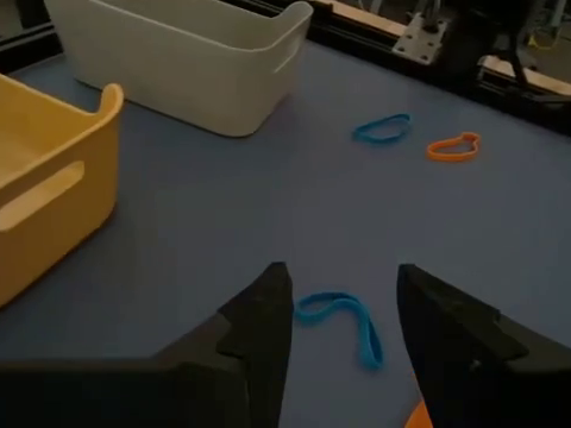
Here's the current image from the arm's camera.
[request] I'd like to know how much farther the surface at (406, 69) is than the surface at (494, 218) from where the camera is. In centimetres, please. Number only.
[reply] 15.9
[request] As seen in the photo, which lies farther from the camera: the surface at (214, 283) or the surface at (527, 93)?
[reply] surface at (527, 93)
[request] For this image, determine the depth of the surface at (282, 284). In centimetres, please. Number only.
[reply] 9.0
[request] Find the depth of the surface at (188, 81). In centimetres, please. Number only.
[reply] 30.0
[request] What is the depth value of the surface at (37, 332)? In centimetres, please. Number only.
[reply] 19.8
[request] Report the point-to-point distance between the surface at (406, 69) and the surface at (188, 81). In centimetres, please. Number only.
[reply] 29.1
